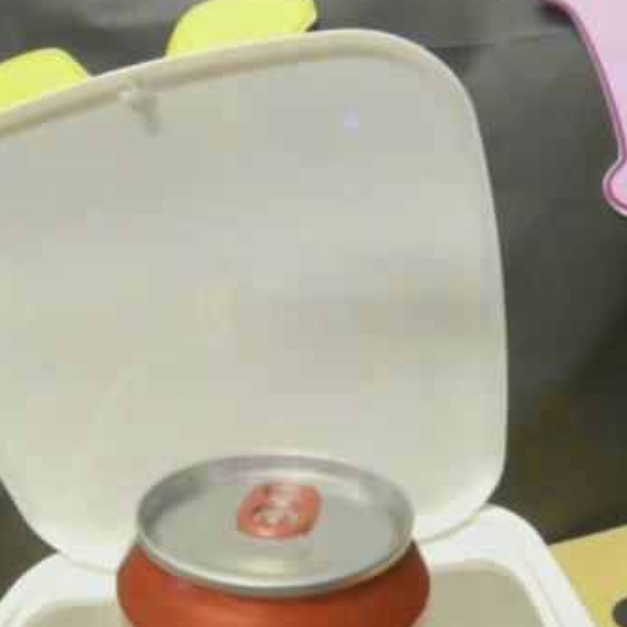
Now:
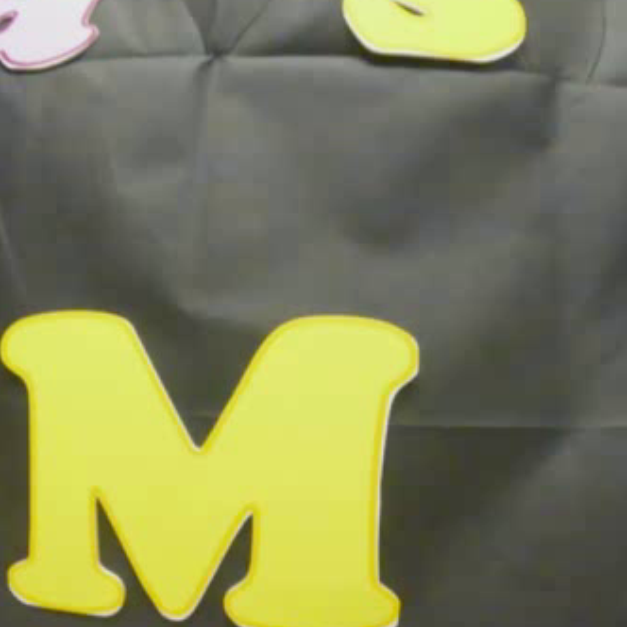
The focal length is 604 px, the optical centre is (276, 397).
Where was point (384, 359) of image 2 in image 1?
[283, 11]
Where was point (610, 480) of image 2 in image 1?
[534, 80]
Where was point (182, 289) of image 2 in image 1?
[98, 13]
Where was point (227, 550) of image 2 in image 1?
hidden
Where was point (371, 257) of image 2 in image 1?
out of view
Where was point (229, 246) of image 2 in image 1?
out of view
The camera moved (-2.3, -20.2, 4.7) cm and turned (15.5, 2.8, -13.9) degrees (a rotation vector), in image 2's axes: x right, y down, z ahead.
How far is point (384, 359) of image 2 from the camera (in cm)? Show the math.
Same point in image 1: (283, 11)
Lens distortion: too large to triangulate
Depth by eye ≈ 46.7 cm
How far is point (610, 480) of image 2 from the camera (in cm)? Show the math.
Same point in image 1: (534, 80)
Lens distortion: too large to triangulate
Depth by eye ≈ 44.2 cm
